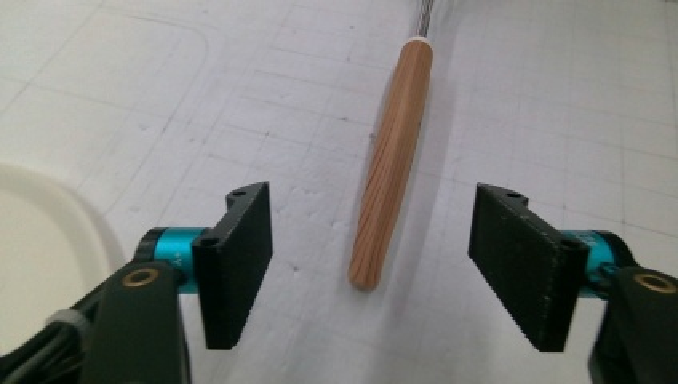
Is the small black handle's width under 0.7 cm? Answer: I can't find the small black handle in this picture.
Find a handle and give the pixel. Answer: (395, 151)
